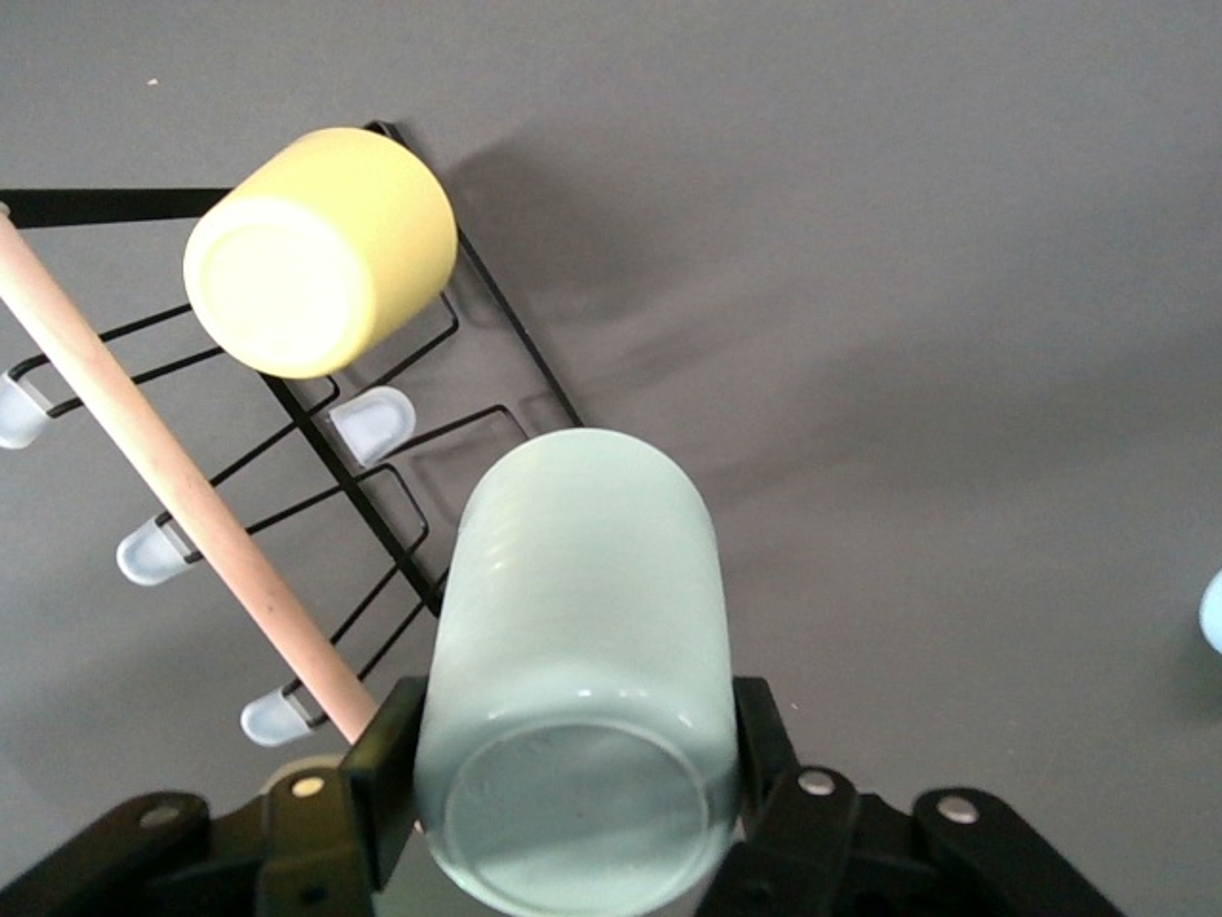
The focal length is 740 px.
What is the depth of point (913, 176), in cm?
33.1
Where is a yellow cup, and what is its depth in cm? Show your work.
Pixel: (333, 243)
Edges: (255, 172), (385, 334)
Apparent size = sqrt((385 - 255)^2 + (334 - 172)^2) = 208 px
Actual size ≈ 6.0 cm
Distance from the camera = focal length * actual size / apparent size = 740 * 6.0 / 208 = 21.3 cm
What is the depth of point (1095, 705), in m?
0.411
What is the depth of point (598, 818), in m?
0.123
